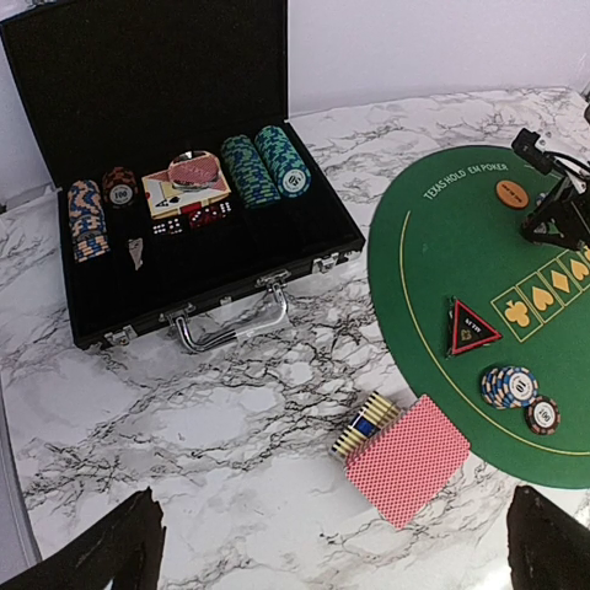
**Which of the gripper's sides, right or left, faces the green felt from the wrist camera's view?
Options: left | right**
right

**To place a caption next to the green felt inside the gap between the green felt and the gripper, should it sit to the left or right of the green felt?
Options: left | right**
left

